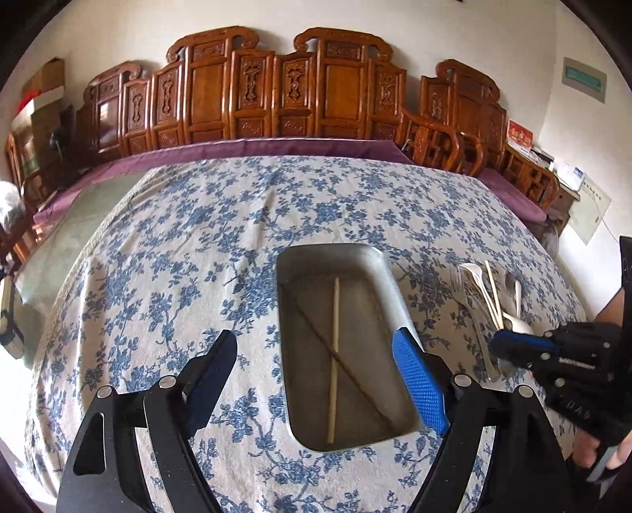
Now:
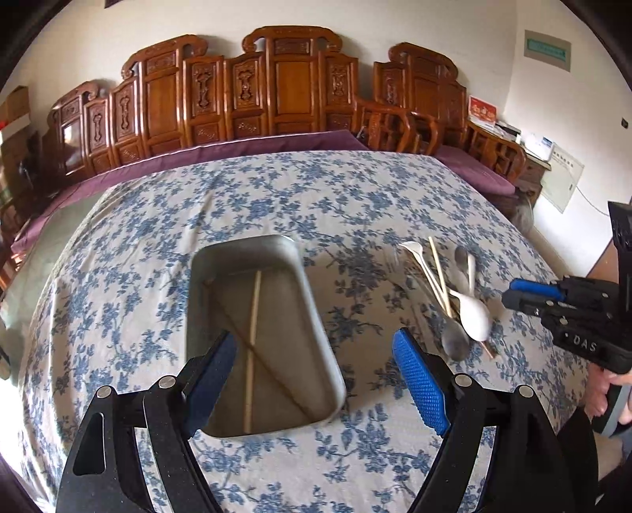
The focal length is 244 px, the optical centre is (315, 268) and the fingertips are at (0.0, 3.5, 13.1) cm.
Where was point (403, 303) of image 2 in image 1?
[466, 321]
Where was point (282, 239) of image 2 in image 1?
[368, 249]
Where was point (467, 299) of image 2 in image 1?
[517, 322]
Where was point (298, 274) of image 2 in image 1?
[380, 286]
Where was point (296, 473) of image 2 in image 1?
[374, 480]
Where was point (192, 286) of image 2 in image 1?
[277, 288]
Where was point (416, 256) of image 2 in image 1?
[476, 277]
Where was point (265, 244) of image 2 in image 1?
[351, 251]
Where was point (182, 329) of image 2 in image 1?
[254, 331]
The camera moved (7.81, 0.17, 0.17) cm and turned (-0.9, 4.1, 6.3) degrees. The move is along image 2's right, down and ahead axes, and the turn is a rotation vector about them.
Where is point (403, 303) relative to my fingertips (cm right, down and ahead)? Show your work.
Match in image 1: (466, 321)
Lens distortion: too large to triangulate
Depth by eye ≈ 29.0 cm
Right of the camera ≈ 11.1 cm
Down from the camera ≈ 4.3 cm
Offset = (right, down, depth) - fingertips = (11.1, 4.3, 29.0) - (0.0, 3.5, 13.1) = (11.1, 0.8, 15.9) cm
Between the fingers? no
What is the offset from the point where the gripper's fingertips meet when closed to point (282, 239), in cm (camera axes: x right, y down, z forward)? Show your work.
Match in image 1: (368, 249)
Lens distortion: small
Without the rotation = (368, 249) rotated by (0.9, -4.1, -6.3) degrees = (347, 241)
Parallax in x = 347 - 282 = 65 px
Pixels from centre = 347 - 315 = 32 px
Depth = (focal length · move right - pixels from centre · move ahead) / parallax = (244 · 7.81 - 32 · 0.17) / 65 = (1905.64 - 5.44) / 65 = 1900.2 / 65 = 29.2 cm
Right of the camera ≈ -4.1 cm
Down from the camera ≈ -3.5 cm
Offset = (right, down, depth) - fingertips = (-4.1, -3.5, 29.2) - (0.0, 3.5, 13.1) = (-4.1, -7.0, 16.1) cm
Between the fingers? no
